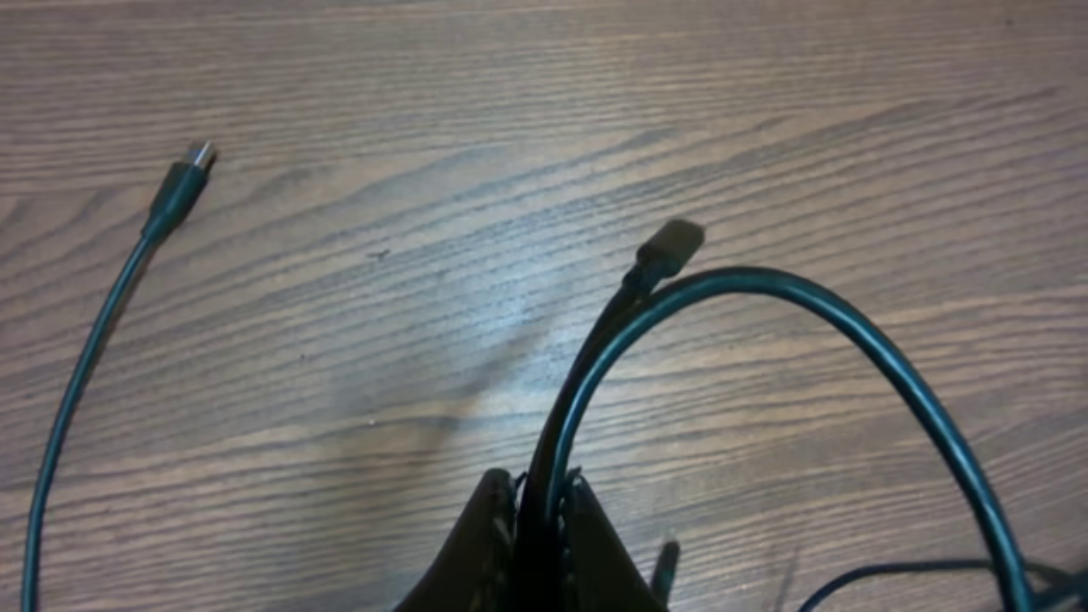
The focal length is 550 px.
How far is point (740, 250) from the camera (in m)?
0.295
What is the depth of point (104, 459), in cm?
23.2
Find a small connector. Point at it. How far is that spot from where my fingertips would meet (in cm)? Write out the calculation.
Where the fingertips would meet: at (539, 502), depth ≈ 9.5 cm
Small connector: at (187, 177), depth ≈ 24.7 cm
Forward = object depth - fingertip depth = 24.7 - 9.5 = 15.2 cm
Right of the fingertips ≈ -16.0 cm
Down from the fingertips ≈ -9.2 cm
Distance = sqrt(forward^2 + right^2 + down^2) = sqrt(15.2^2 + (-16.0)^2 + (-9.2)^2) = 23.9 cm
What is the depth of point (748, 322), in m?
0.290
